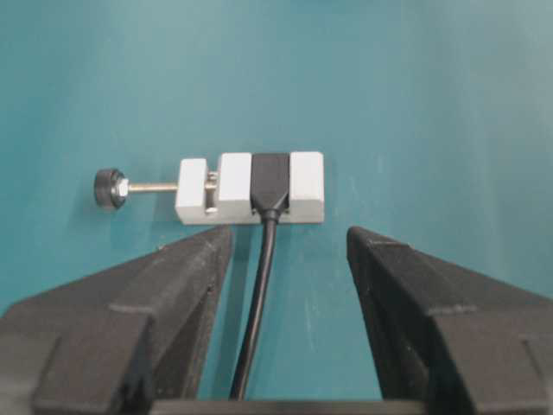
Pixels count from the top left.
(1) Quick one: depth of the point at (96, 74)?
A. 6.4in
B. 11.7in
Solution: B
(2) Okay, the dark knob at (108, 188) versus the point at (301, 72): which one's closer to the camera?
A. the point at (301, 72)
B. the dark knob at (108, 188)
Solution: B
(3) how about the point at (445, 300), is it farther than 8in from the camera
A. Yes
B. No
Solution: B
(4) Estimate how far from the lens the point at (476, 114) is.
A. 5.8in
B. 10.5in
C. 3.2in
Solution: B
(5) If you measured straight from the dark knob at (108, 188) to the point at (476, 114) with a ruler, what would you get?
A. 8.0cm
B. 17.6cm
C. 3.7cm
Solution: B
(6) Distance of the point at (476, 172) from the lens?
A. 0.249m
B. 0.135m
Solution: A
